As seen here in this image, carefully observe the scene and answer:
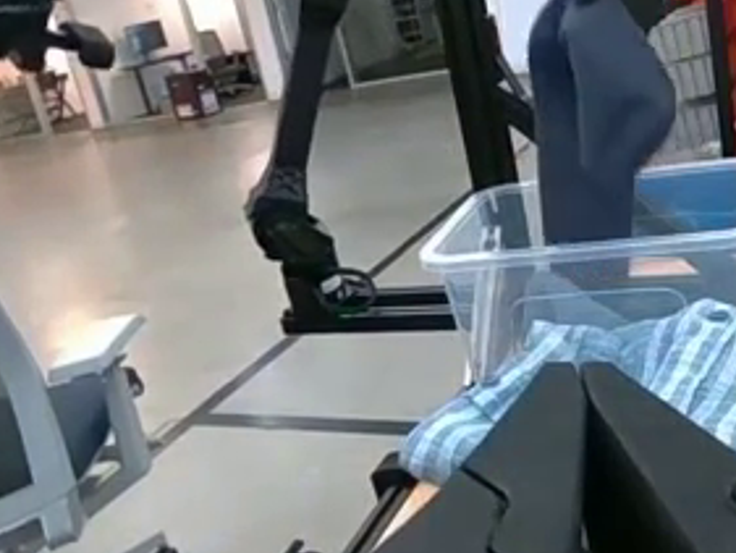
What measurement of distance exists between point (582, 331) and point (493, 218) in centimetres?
20.9

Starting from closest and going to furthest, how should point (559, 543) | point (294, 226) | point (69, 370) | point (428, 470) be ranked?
1. point (559, 543)
2. point (428, 470)
3. point (294, 226)
4. point (69, 370)

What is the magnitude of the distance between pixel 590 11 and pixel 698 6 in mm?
2197

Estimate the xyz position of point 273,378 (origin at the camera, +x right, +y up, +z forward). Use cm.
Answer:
(-30.3, -34.2, 293.3)

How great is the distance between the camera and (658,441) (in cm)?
7.6

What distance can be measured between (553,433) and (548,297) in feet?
1.772

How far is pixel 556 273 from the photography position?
1.948ft

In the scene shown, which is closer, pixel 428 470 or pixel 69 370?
pixel 428 470

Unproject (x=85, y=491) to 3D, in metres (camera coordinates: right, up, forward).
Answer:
(-0.473, -0.365, 1.530)

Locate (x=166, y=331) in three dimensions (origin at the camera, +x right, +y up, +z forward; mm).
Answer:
(-801, -221, 3599)

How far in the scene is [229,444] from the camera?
2.567 meters

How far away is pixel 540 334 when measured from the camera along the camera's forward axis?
22.49 inches

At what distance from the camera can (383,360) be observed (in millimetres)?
2849

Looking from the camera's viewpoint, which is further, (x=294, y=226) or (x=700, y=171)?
(x=294, y=226)

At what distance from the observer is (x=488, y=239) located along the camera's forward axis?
29.08 inches

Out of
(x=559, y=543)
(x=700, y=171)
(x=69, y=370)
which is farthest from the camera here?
(x=69, y=370)

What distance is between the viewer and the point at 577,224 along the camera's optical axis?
646 mm

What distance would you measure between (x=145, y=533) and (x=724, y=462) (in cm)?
231.7

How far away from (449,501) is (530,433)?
16 mm

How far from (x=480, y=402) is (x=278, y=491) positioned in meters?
1.804

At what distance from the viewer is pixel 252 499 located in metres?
2.254

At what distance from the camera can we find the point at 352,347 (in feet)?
9.850

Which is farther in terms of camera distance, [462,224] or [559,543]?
[462,224]
